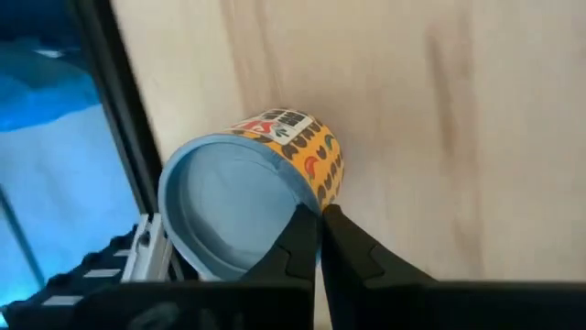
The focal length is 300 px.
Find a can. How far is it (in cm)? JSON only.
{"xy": [259, 168], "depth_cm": 10.7}
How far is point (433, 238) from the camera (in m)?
0.163
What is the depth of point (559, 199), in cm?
14.1
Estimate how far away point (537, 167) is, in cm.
14.0
